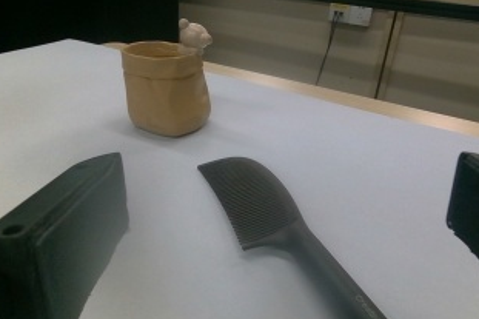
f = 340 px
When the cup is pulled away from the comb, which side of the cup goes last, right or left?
Right.
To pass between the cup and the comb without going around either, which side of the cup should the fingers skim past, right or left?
Right.
